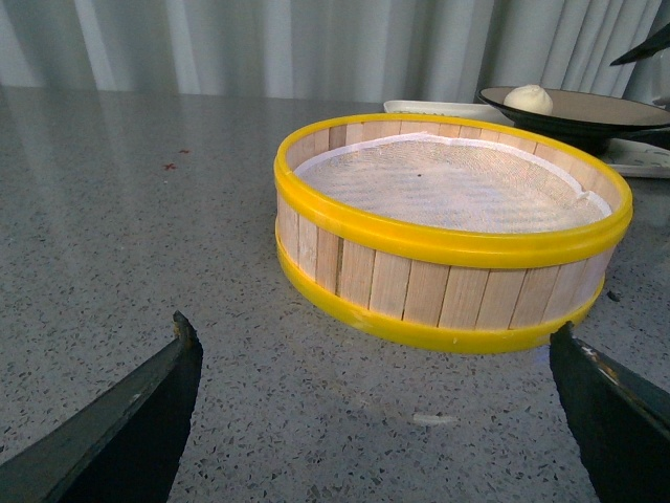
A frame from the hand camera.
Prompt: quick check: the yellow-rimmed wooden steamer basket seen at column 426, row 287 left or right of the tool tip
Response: I'm going with right.

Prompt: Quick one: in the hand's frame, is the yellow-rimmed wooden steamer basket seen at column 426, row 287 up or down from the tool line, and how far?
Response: Shift 3.9 centimetres down.

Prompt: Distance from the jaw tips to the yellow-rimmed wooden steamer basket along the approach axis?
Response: About 8.3 centimetres along the axis.

